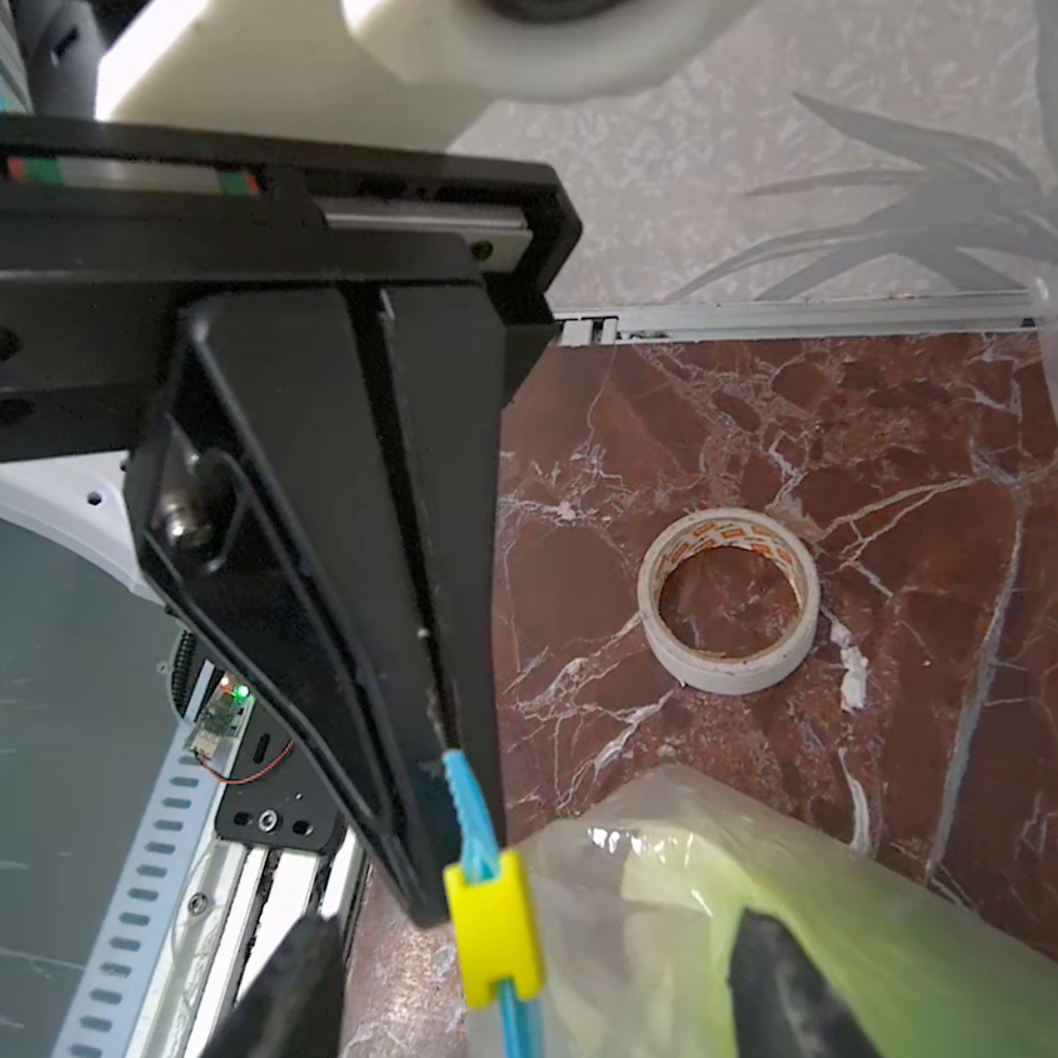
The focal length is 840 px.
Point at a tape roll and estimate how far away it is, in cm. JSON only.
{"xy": [710, 529], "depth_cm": 47.4}
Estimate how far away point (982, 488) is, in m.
0.47
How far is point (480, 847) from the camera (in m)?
0.11
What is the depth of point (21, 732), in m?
0.51
